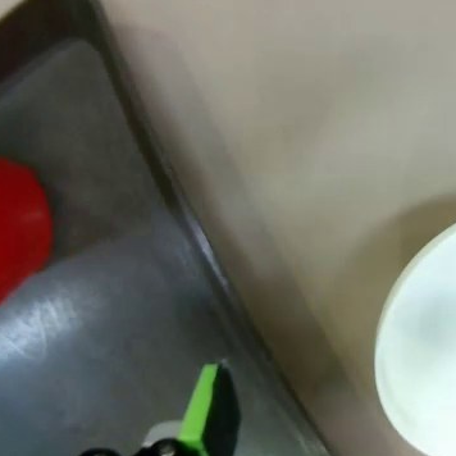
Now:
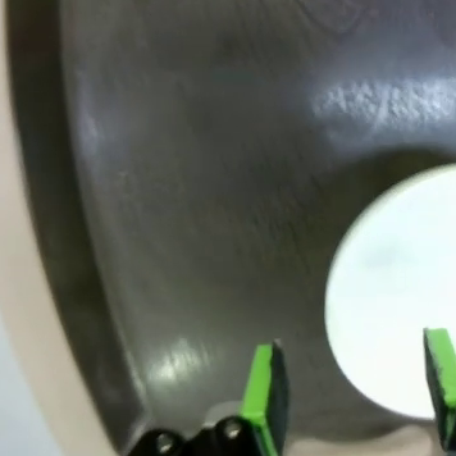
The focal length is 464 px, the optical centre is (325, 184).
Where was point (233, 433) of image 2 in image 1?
on the gripper
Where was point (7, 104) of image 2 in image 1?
out of view
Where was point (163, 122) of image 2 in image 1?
out of view
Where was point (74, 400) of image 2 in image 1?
out of view
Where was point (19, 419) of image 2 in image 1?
out of view
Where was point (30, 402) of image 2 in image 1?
out of view
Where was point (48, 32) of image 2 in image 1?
out of view
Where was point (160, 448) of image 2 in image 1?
on the gripper
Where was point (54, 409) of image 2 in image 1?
out of view
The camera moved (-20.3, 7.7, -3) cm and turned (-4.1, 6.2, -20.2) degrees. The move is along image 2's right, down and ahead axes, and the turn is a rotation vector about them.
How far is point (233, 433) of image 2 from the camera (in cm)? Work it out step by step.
Same point in image 1: it moves with the camera, so can't triangulate
Depth by eye ≈ 8.9 cm
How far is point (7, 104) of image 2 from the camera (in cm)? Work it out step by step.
Same point in image 1: out of view, so can't triangulate
Depth by eye ≈ 19.0 cm
